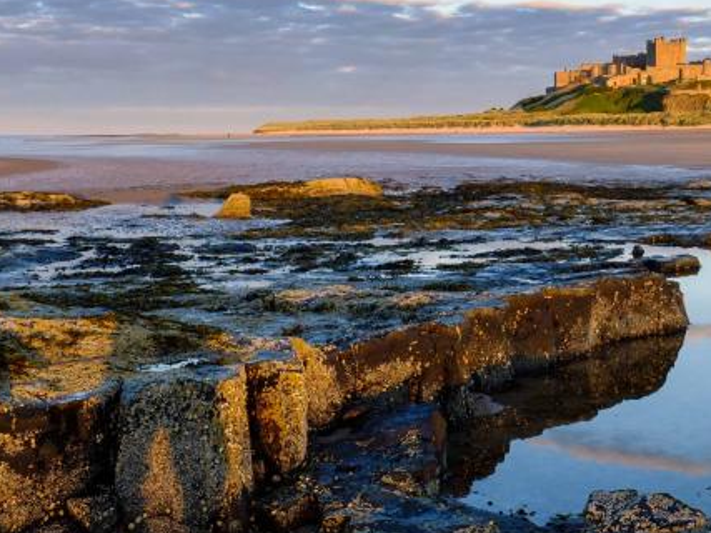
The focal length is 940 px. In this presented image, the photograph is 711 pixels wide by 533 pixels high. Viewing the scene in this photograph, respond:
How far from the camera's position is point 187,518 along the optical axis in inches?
211

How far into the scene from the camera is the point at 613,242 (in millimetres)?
16151

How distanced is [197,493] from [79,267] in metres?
9.01

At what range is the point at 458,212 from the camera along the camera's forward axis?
69.2 feet

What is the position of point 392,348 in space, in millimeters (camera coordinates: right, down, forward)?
(292, 657, 7489)

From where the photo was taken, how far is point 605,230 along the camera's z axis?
707 inches

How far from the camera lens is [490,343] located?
8.48m

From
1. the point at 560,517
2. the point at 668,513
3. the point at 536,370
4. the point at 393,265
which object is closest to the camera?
the point at 668,513

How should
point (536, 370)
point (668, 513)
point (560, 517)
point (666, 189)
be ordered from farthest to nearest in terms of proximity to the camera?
point (666, 189), point (536, 370), point (560, 517), point (668, 513)

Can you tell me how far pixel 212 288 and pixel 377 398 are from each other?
3.88 metres

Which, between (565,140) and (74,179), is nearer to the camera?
(74,179)

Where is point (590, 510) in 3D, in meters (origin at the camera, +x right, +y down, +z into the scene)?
(1.25, 1.30, 5.00)

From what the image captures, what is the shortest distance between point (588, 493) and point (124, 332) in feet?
11.3

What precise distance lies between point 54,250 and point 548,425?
10471mm

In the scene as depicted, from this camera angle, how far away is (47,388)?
18.1 feet

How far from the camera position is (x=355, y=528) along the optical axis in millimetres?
5213

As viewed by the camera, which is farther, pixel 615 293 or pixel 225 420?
pixel 615 293

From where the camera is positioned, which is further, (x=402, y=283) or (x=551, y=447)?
(x=402, y=283)

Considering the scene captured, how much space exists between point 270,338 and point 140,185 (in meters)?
26.2

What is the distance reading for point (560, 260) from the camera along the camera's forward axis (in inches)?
521

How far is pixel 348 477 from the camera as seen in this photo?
19.4 feet

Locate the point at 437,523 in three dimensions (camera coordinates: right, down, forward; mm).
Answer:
(450, 1419, 5190)

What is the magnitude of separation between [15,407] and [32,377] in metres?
0.54
